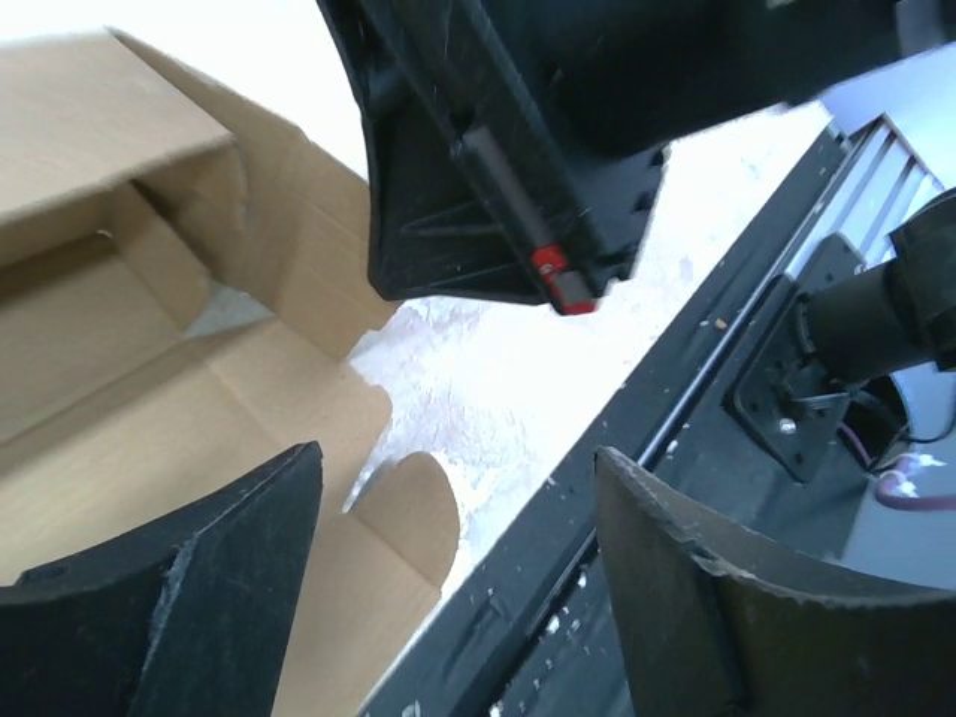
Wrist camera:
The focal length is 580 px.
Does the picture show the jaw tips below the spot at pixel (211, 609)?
No.
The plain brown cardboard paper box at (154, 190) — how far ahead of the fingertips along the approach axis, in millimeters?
Roughly 97 millimeters ahead of the tips.
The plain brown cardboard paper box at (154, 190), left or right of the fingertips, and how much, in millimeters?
It's 106 millimeters left.
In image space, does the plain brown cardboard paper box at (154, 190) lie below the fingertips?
No.
